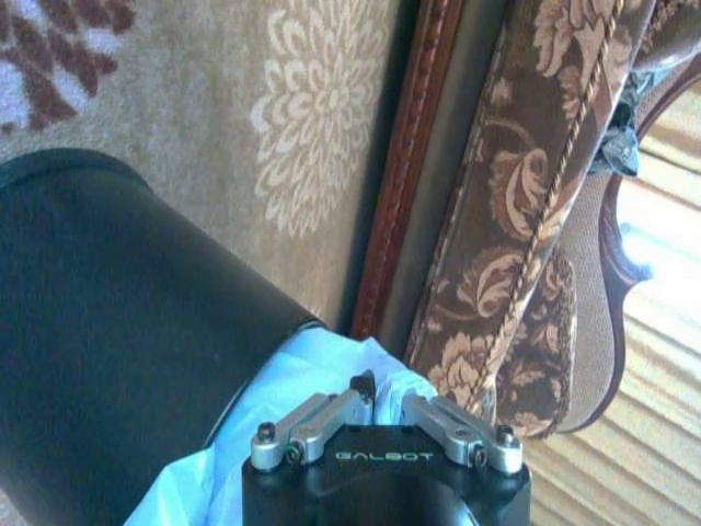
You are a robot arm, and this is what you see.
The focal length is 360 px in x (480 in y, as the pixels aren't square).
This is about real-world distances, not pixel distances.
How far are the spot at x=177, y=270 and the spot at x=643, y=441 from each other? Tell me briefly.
Best guess: 113.0 inches.
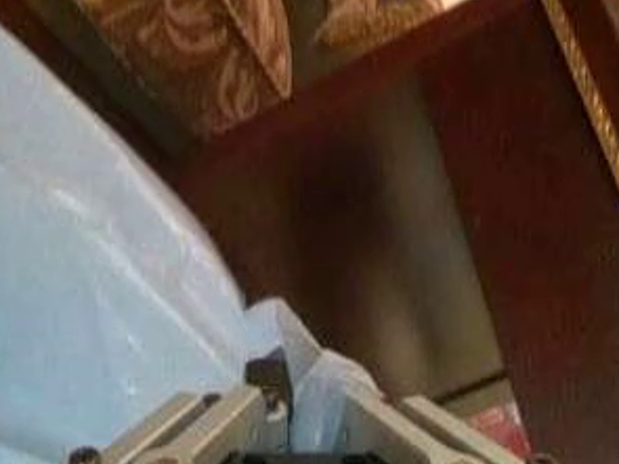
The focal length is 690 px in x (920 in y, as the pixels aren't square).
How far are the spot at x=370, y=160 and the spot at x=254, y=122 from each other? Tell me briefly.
Best guess: 5.1 inches.
